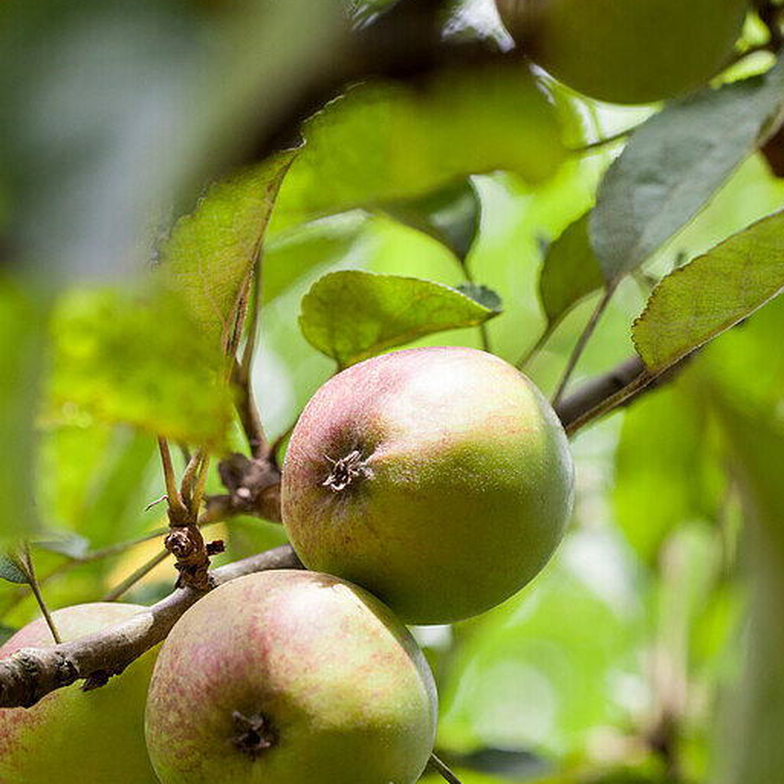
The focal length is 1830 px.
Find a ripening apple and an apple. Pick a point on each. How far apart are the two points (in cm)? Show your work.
Ripening apple: pixel (291, 712), depth ≈ 39.3 cm
Apple: pixel (428, 482), depth ≈ 41.1 cm
Gap in the image plane ≈ 5.8 cm
Depth gap = 41.1 − 39.3 = 1.8 cm
Total distance = √(gap in the image plane² + depth gap²) = √(5.8² + 1.8²) = 6.1 cm
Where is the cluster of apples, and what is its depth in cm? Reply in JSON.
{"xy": [307, 641], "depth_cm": 39.7}
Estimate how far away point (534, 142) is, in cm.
51.2
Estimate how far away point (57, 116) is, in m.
0.27
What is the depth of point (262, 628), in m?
0.40
